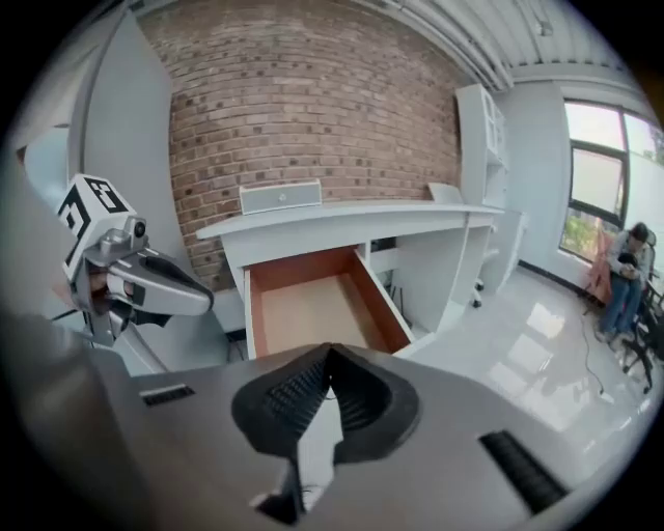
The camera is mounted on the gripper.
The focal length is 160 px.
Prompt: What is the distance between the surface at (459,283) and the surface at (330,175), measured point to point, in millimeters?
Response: Close to 1077 mm.

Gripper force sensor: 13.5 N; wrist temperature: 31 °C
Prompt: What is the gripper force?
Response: 13.5 N

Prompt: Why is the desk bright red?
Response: The desk isn't red; it is white.

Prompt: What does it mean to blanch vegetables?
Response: Boil briefly, then cool in ice water.

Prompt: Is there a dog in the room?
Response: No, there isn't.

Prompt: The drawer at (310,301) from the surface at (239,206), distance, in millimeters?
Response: About 629 mm apart.

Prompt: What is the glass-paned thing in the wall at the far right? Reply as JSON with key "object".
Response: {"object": "window"}

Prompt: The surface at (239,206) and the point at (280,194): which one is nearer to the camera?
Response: The point at (280,194), I think.

